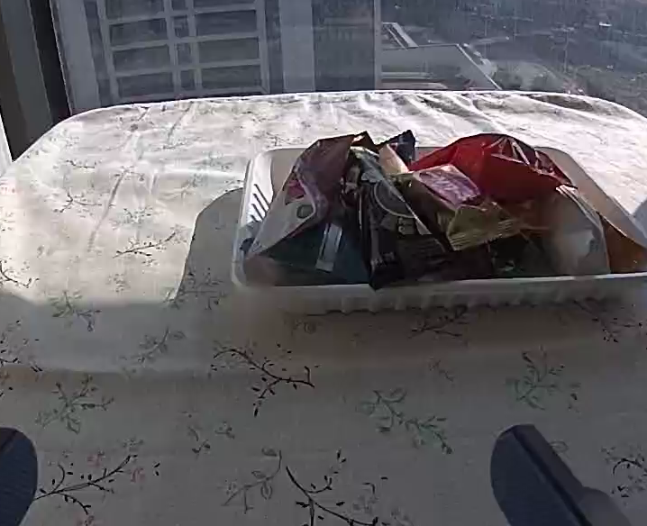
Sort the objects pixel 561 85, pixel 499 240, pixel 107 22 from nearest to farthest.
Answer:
pixel 499 240 < pixel 107 22 < pixel 561 85

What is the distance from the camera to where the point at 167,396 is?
245 millimetres

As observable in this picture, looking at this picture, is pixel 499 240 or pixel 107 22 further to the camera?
pixel 107 22

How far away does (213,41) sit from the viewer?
0.67 m

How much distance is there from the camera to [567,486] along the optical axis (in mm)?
82

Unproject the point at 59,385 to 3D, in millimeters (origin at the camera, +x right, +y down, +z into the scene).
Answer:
(-130, 61, 247)

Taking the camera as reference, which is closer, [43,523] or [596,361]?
[43,523]

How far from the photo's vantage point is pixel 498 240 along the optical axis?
30.1cm

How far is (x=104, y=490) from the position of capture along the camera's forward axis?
20.0 cm

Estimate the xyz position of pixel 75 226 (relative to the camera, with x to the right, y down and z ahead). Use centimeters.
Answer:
(-18.3, -2.8, 38.1)

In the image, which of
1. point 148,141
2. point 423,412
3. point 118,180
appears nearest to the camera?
point 423,412

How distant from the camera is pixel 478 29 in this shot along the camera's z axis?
26.23 inches

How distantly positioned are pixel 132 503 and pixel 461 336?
0.587 feet

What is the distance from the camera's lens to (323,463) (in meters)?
0.22

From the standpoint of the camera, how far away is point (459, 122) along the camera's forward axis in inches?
21.57

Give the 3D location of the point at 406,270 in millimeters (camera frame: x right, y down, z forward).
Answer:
(42, 4, 278)

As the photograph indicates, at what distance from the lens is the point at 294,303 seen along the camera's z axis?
0.29m

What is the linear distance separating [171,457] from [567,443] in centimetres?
17.3

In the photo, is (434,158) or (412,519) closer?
(412,519)

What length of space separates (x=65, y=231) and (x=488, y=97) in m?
0.49

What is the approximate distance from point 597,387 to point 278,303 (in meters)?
0.17

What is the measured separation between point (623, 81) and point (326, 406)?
2.355 ft

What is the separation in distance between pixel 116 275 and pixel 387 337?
6.75 inches
